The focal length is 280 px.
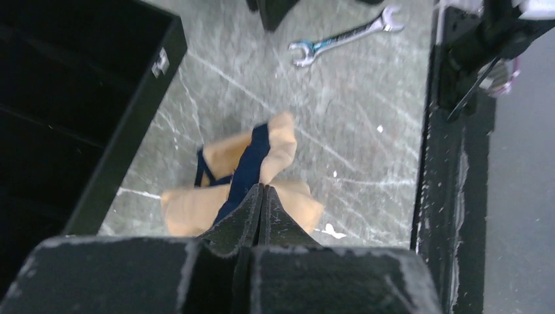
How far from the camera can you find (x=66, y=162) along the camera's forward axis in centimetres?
31.5

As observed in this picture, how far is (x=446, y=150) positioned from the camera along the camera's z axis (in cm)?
45.8

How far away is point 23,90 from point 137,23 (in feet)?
0.484

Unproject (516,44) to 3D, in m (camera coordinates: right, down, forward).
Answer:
(0.320, -0.153, 0.374)

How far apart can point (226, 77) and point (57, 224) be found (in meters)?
0.276

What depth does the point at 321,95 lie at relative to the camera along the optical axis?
1.431 feet

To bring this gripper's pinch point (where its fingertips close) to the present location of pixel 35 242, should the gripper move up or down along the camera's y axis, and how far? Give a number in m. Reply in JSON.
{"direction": "down", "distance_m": 0.073}

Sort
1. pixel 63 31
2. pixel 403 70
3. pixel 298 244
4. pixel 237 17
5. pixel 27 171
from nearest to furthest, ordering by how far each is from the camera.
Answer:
pixel 298 244 < pixel 27 171 < pixel 63 31 < pixel 237 17 < pixel 403 70

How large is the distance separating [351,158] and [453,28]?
0.314 meters

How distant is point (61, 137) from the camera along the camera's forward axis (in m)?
0.318

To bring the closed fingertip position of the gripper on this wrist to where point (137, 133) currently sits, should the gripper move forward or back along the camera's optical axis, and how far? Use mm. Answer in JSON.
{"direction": "forward", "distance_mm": 201}

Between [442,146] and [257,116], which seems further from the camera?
[442,146]

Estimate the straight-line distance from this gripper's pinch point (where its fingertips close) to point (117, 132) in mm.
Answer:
227

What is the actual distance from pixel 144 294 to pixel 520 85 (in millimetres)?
679

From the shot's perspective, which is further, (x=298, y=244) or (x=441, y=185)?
(x=441, y=185)

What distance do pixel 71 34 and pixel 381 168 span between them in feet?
1.471

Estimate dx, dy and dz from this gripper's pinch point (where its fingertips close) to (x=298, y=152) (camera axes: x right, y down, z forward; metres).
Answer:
(0.037, -0.026, 0.263)

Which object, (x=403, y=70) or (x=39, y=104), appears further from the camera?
(x=403, y=70)

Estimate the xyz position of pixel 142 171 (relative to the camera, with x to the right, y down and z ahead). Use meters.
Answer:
(-0.177, 0.017, 0.370)

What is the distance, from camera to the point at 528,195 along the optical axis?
46.9 cm

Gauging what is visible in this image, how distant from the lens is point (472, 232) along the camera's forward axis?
1.432ft

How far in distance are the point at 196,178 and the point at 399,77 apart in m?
0.362

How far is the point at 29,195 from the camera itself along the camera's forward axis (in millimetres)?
305

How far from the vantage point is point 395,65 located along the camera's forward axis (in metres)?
0.471

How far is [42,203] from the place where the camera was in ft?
1.015

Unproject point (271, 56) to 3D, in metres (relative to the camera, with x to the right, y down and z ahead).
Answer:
(-0.008, -0.157, 0.432)

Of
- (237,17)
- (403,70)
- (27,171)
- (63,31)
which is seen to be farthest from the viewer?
(403,70)
